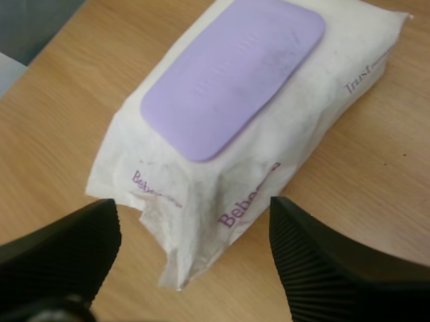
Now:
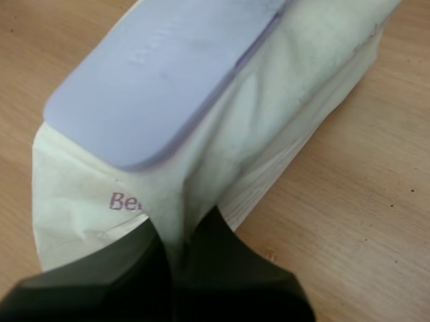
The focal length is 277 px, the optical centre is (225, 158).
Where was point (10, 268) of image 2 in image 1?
hidden
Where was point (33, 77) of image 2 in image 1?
[124, 45]
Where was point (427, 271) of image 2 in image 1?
[402, 213]
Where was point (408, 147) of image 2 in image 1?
[408, 121]
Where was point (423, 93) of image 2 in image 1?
out of view
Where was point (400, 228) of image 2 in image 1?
[388, 181]
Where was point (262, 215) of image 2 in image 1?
hidden
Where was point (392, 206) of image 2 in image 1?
[385, 164]
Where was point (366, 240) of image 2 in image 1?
[360, 187]
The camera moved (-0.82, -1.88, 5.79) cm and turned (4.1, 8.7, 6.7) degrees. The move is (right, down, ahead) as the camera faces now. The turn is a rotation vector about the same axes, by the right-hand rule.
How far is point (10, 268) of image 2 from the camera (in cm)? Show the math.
Match in image 1: hidden, so can't triangulate
Depth ≈ 17.3 cm
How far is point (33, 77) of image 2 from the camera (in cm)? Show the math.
Match in image 1: (124, 45)
Lens distortion: small
Without the rotation = (124, 45) rotated by (-4.1, -8.7, -6.7) degrees = (64, 76)
Shift in x = 64 - 33 = 31 px
Pixels from centre = 64 - 225 = -161 px
Depth = (focal length * move right - pixels from centre * move ahead) / shift = (277 * (-0.82) - (-161) * 5.79) / 31 = (-227.14 - (-932.19)) / 31 = 705.05 / 31 = 22.7 cm
